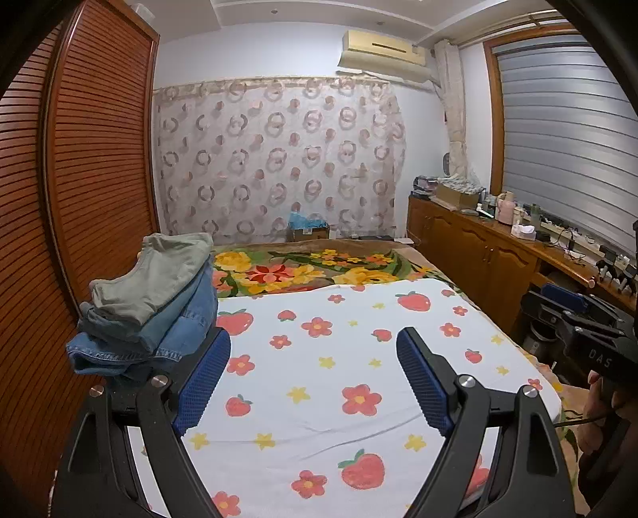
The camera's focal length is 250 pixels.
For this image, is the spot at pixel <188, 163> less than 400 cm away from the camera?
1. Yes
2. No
1

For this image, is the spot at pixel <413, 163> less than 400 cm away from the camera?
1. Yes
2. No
1

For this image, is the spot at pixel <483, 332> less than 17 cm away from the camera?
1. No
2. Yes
1

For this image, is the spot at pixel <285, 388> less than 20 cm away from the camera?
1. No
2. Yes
1

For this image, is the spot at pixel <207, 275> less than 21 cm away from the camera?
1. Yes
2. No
2

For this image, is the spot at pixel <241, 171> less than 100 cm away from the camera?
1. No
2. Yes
1

